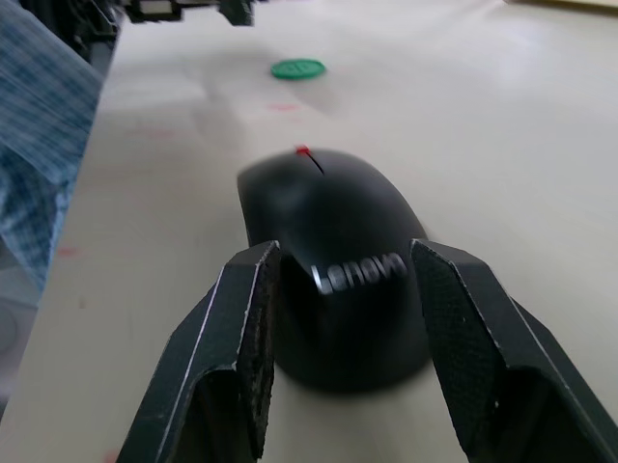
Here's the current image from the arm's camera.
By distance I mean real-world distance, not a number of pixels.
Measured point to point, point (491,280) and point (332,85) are 11.0 inches apart.
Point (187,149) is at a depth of 9.3 inches.
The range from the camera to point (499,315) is 2.5 inches.
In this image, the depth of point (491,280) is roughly 2.8 inches.
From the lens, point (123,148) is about 9.5 inches away.
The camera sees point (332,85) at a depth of 12.6 inches.
